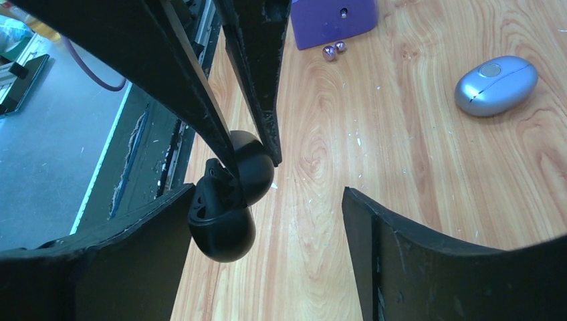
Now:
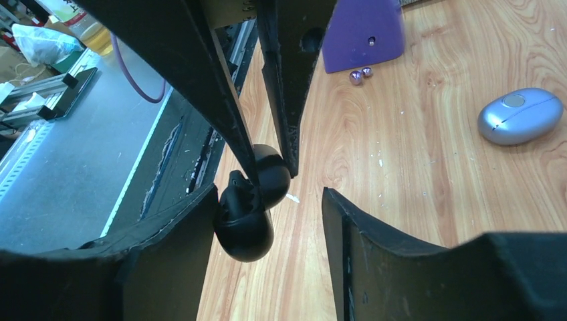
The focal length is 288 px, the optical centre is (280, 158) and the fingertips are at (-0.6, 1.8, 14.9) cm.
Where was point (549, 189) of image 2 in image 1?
[525, 159]
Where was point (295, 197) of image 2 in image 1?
[272, 183]
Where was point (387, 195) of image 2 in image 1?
[367, 175]
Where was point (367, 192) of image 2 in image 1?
[346, 174]
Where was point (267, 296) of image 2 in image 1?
[249, 288]
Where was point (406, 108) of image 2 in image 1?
[382, 82]
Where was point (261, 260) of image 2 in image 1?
[243, 257]
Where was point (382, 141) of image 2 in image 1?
[359, 119]
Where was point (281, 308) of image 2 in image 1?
[265, 299]
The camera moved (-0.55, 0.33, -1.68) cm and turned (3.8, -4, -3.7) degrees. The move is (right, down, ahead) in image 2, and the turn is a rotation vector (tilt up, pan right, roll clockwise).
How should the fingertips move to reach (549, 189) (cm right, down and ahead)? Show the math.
Same point in image 1: (525, 159)
Lens distortion: small
Without the rotation = (525, 159) rotated by (-3.8, 4, 3.7) degrees = (562, 196)
Parallax in x = 562 - 549 = 13 px
Pixels from centre = 562 - 280 = 282 px
Depth = (focal length * move right - pixels from centre * move ahead) / parallax = (288 * (-0.55) - 282 * (-1.68)) / 13 = (-158.4 - (-473.76)) / 13 = 315.36 / 13 = 24.3 cm
Right of the camera ~ 23.0 cm
Down from the camera ~ 2.6 cm
Offset = (right, down, depth) - fingertips = (23.0, 2.6, 24.3) - (-0.6, 1.8, 14.9) = (23.6, 0.8, 9.4) cm
If I closed now, would that point be between the fingertips? no
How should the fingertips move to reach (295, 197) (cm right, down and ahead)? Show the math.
Same point in image 1: (272, 183)
Lens distortion: small
Without the rotation = (272, 183) rotated by (-3.8, 4, 3.7) degrees = (290, 202)
Parallax in x = 290 - 295 = -5 px, too small to triangulate
Estimated depth ~ 32.3 cm
Right of the camera = (x - centre x) * depth / focal length = (295 - 280) * 32.3 / 288 = 1.7 cm
Down from the camera = (y - centre y) * depth / focal length = (197 - 158) * 32.3 / 288 = 4.4 cm
Offset = (right, down, depth) - fingertips = (1.7, 4.4, 32.3) - (-0.6, 1.8, 14.9) = (2.3, 2.6, 17.4) cm
If I closed now, would that point be between the fingertips? no
